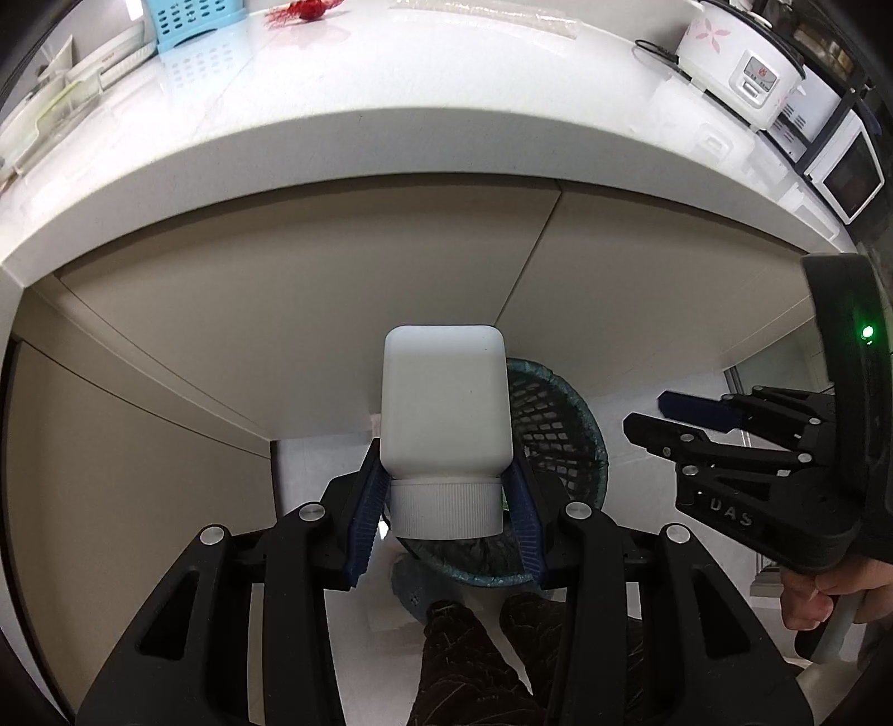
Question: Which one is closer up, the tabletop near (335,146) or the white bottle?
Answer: The white bottle sits closer.

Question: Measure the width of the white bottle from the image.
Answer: The white bottle: about 1.5 in.

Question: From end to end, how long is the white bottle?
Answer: 2.6 in or so.

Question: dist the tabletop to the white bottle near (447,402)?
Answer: Roughly 4.8 in.

